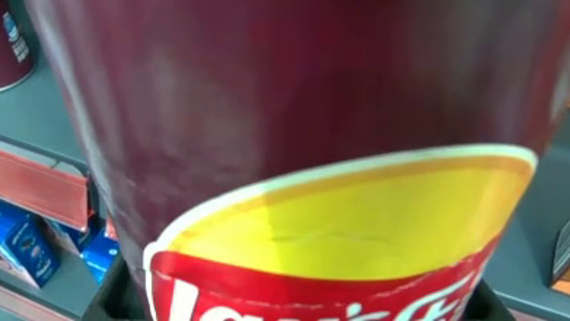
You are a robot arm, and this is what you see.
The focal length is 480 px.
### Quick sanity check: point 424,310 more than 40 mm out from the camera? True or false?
True

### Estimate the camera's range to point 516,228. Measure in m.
~0.272 m

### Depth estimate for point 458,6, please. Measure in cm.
~4.0 cm

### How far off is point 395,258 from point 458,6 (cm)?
~2.8 cm

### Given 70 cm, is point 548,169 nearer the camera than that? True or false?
True

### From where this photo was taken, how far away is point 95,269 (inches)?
~23.1 in

